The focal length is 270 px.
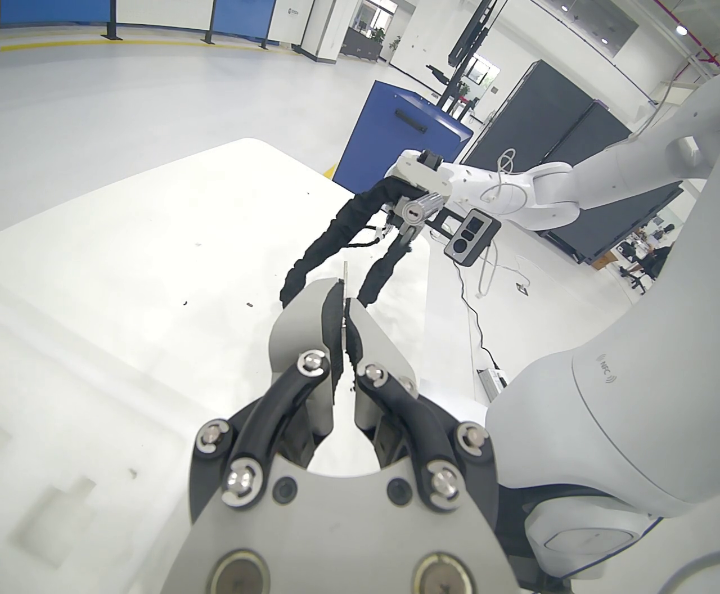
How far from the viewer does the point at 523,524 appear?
0.382 meters

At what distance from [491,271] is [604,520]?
2.461m

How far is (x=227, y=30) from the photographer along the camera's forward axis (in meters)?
3.157

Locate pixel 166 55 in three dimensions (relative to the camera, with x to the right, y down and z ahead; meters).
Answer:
(-1.754, -2.422, 2.437)

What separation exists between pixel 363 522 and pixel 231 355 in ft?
1.026

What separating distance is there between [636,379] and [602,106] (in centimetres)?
418.7

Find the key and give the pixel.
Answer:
(346, 274)

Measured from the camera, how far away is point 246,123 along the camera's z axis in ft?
7.173

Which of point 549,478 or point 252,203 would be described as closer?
point 549,478

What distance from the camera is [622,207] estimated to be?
3.344m

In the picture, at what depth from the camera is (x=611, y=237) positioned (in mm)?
3623

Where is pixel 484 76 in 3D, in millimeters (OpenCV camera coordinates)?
(2591, -4167, 4704)

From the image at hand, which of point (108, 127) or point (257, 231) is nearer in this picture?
point (257, 231)

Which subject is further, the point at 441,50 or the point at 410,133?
the point at 441,50

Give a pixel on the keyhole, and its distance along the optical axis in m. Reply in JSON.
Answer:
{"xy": [413, 214], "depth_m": 0.223}

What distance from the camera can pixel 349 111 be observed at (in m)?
3.617

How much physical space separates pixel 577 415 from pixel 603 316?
394.4cm

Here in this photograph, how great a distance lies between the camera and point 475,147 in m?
3.433

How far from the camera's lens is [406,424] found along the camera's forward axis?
0.243 feet
